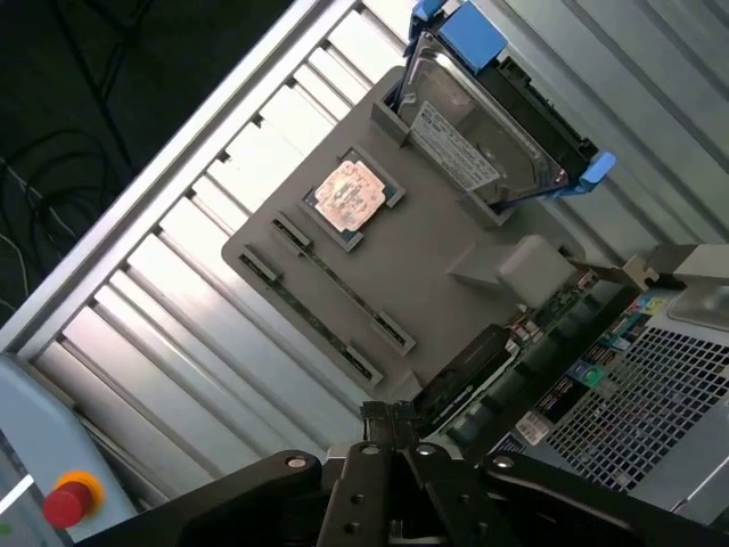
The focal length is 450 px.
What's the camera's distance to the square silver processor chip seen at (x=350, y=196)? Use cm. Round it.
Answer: ~34 cm.
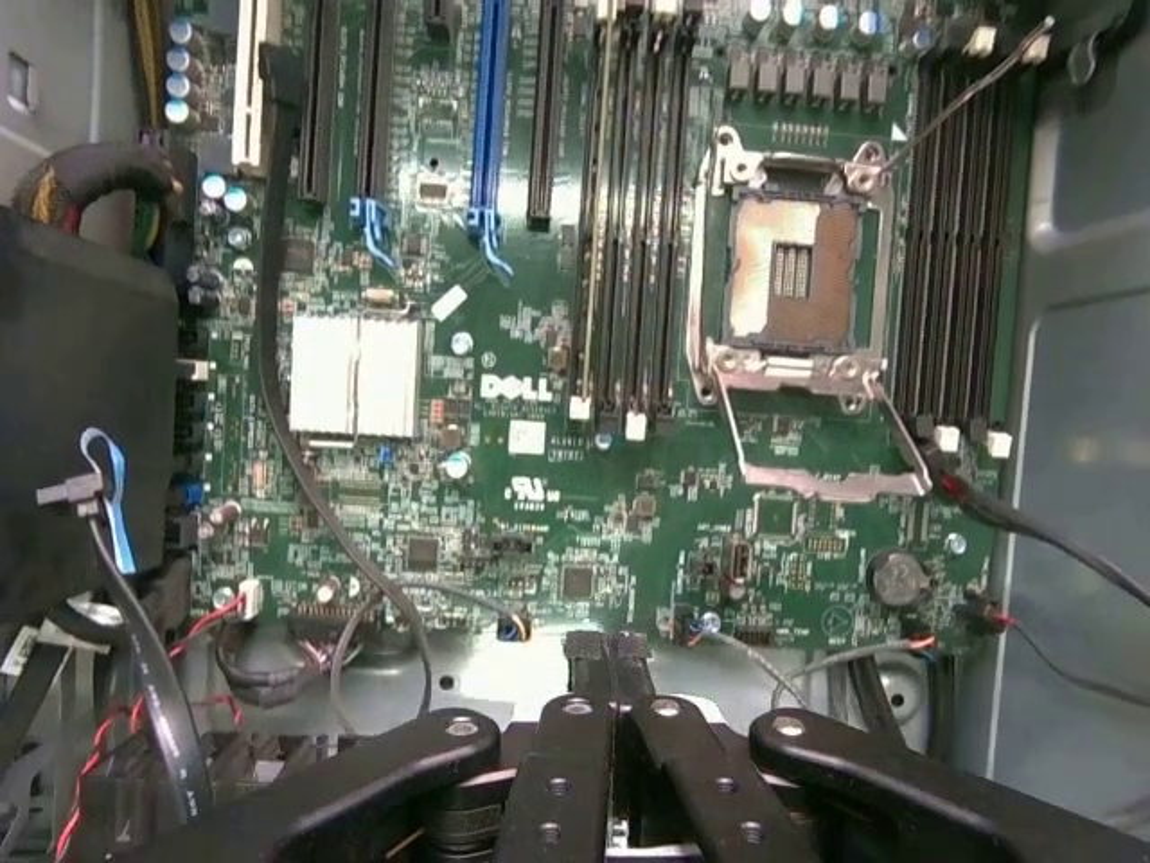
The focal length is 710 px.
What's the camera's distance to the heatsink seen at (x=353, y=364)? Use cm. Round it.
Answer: ~25 cm.
